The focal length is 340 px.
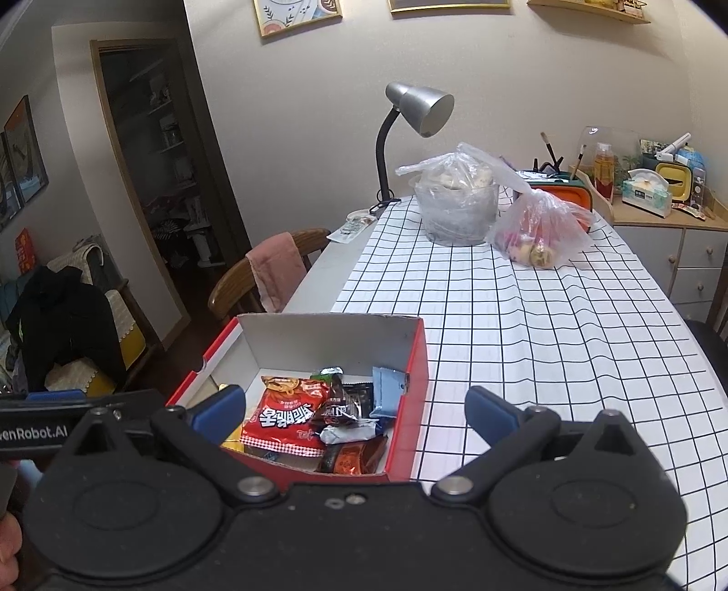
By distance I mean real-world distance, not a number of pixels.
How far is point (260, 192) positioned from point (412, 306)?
90.5 cm

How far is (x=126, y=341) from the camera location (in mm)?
1573

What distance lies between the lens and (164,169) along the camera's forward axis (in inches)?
112.27

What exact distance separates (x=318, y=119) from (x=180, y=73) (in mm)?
1979

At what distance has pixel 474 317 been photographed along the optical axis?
0.550 m

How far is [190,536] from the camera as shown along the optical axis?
4.0cm

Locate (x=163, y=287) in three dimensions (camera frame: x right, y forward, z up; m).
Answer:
(-1.304, 2.009, 0.145)

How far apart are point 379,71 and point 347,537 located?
1.170 meters

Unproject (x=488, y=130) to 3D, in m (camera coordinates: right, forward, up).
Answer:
(0.425, 0.929, 0.580)

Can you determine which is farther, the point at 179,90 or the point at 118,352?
the point at 179,90

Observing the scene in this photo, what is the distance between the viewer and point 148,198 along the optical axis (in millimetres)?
3084

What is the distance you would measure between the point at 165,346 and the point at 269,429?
197.7 centimetres

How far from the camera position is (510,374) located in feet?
1.420

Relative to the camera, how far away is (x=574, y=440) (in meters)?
0.074

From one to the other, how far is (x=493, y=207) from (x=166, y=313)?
6.809 ft

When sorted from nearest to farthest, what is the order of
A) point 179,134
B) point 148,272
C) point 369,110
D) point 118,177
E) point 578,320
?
1. point 578,320
2. point 369,110
3. point 118,177
4. point 148,272
5. point 179,134

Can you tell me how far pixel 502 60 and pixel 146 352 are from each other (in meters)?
2.243

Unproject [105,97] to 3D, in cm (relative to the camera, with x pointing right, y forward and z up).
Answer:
(-156.0, 134.1, 131.3)

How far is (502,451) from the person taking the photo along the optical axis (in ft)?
0.220

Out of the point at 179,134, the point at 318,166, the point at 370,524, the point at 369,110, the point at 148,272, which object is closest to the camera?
the point at 370,524

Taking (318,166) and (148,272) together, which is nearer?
(318,166)

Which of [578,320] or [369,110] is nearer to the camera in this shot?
[578,320]

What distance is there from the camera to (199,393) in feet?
1.325
